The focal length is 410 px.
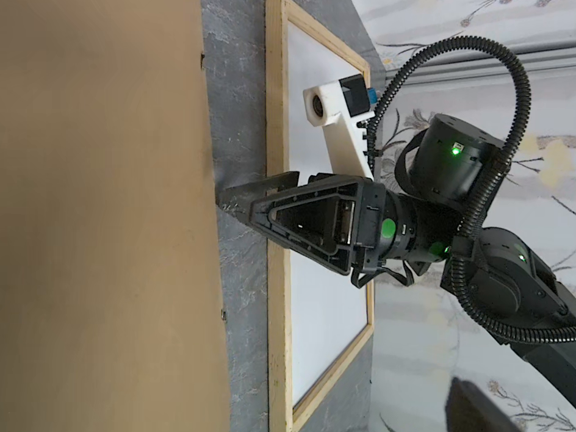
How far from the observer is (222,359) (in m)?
0.37

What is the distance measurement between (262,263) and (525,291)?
0.754ft

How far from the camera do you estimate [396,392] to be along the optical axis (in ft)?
2.89

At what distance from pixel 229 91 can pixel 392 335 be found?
68.5cm

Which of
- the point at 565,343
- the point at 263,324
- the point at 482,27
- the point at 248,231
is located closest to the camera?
the point at 565,343

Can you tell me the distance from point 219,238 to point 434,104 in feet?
2.41

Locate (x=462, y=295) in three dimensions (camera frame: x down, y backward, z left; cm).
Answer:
(5.7, -34.3, -13.9)

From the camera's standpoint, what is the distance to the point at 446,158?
1.087 ft

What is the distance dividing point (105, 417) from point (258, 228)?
0.455 ft

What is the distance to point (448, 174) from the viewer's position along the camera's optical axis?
33.3 cm

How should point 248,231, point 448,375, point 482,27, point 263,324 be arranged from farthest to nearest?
point 448,375 → point 482,27 → point 263,324 → point 248,231

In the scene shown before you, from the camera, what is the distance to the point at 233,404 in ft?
1.28

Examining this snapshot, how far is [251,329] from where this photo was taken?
0.41 metres

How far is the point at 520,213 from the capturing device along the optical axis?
0.82 meters

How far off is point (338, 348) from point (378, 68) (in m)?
0.53

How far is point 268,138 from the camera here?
42.1 cm

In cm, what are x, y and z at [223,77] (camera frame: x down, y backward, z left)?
(-11.6, -34.9, 5.8)

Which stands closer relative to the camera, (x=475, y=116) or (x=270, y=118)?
(x=270, y=118)

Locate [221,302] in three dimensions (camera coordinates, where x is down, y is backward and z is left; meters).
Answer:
(0.068, -0.364, 0.058)

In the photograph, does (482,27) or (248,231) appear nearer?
(248,231)

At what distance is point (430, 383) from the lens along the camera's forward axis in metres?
0.86

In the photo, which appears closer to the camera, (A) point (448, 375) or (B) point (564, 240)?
(B) point (564, 240)

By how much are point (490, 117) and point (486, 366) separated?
46.2 centimetres
